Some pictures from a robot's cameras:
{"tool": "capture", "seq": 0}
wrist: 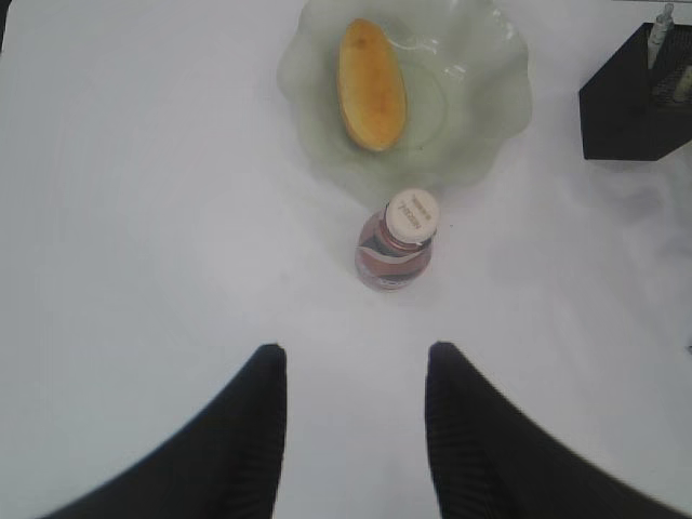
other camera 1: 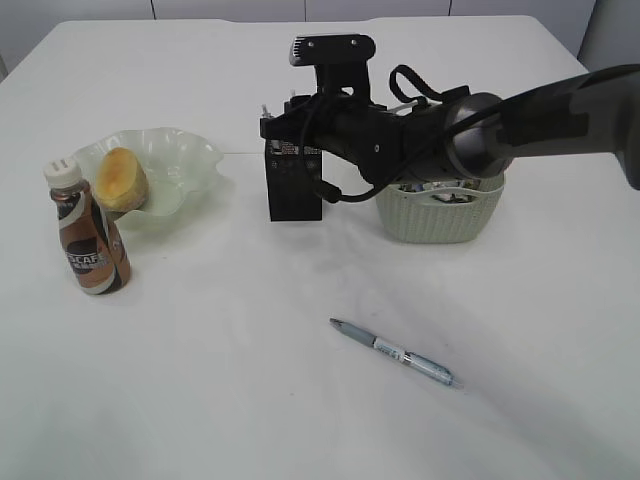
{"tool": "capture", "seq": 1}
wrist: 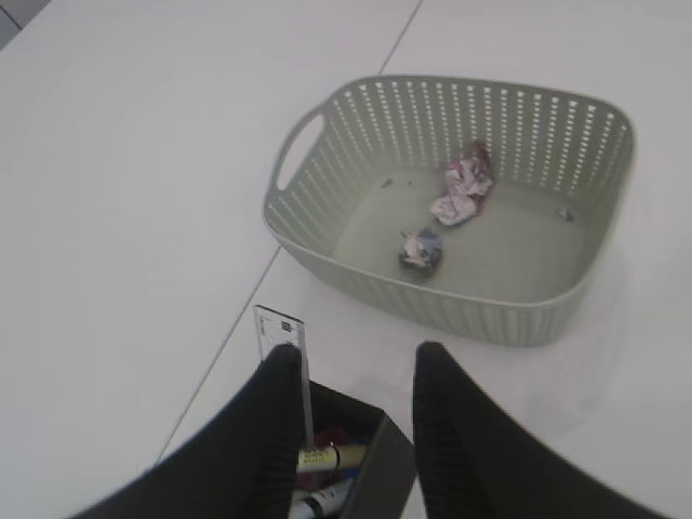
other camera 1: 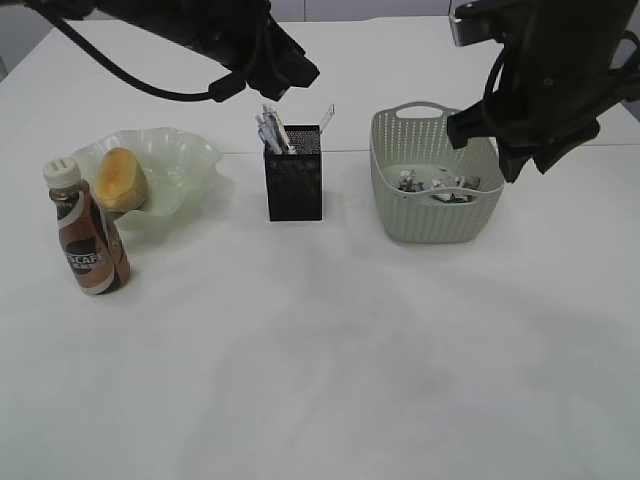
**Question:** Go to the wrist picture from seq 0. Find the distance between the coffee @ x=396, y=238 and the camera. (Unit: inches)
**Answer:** 12.9 inches

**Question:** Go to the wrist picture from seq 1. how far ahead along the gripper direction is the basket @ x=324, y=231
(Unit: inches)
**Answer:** 11.3 inches

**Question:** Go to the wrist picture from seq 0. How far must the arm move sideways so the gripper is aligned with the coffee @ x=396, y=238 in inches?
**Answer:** Right 1.1 inches

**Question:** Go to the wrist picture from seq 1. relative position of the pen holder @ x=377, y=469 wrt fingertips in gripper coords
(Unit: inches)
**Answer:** Right 0.5 inches, down 4.6 inches, forward 3.7 inches

